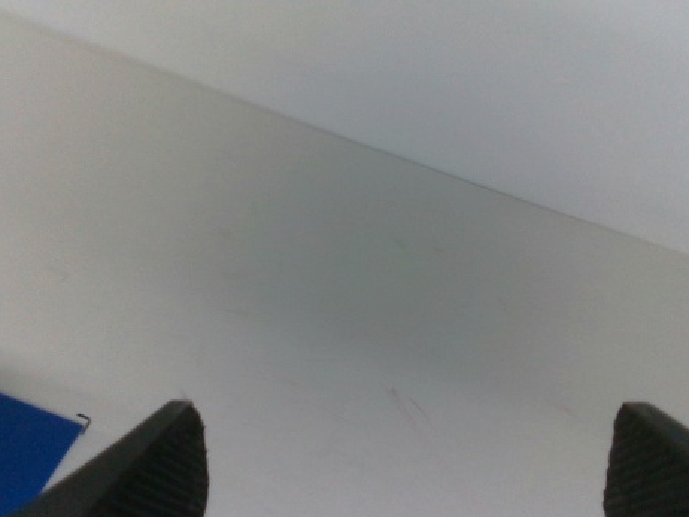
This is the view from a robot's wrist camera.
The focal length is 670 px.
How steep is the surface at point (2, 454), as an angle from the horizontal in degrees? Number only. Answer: 1
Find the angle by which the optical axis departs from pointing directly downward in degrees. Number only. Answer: 42
